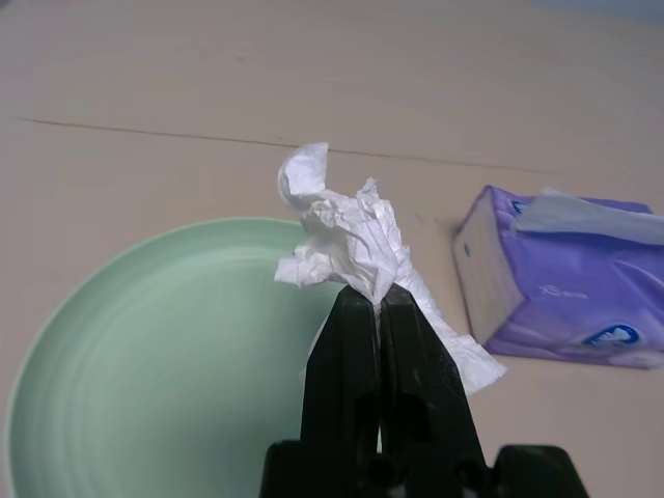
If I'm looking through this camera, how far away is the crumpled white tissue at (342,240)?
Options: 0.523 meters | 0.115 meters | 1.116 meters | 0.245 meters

0.115 meters

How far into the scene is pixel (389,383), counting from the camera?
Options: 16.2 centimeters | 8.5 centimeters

8.5 centimeters

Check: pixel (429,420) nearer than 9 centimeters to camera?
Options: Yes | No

Yes

